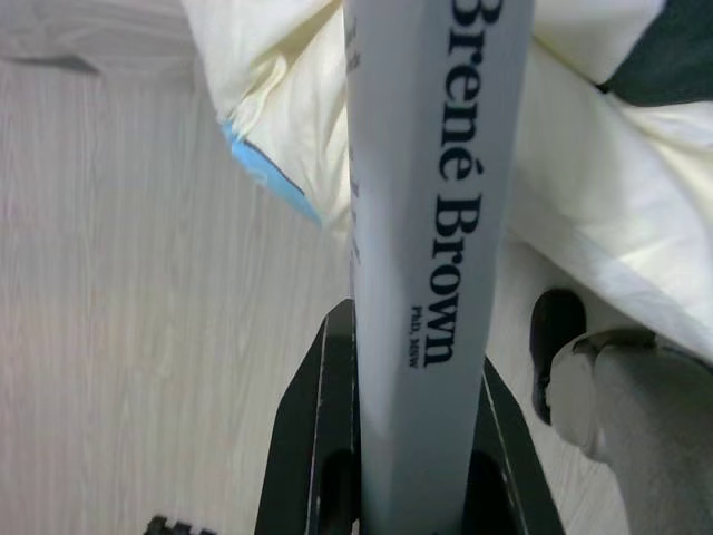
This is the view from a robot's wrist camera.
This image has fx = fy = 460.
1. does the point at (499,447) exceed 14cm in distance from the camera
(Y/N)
N
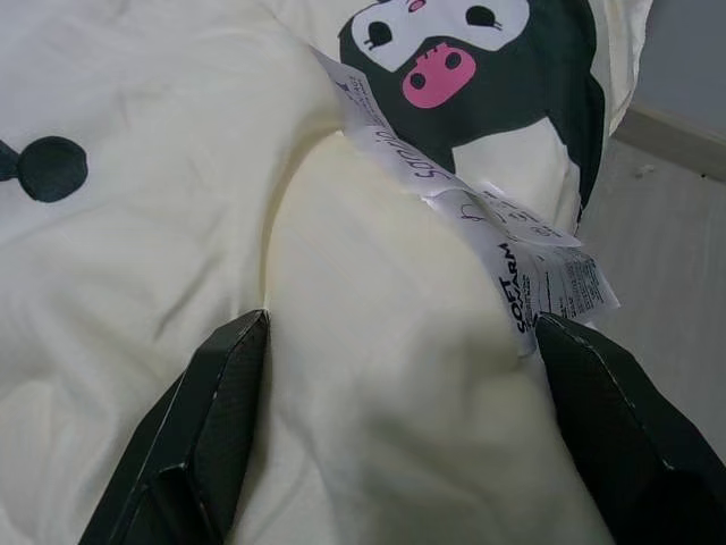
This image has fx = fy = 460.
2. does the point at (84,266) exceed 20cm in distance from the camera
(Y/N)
N
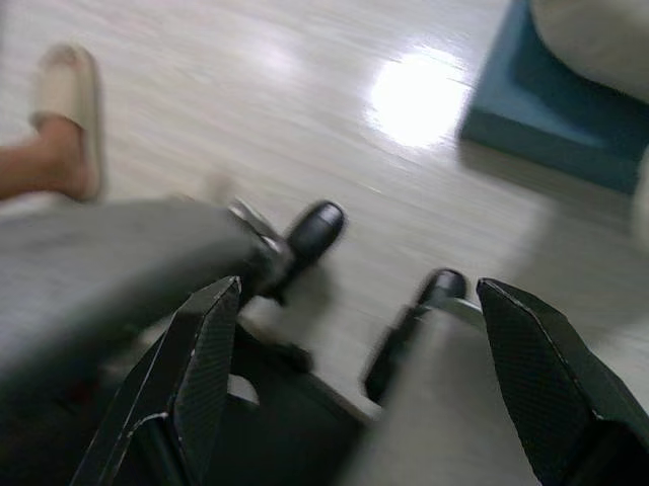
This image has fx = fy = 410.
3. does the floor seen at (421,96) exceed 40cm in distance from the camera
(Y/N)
Y
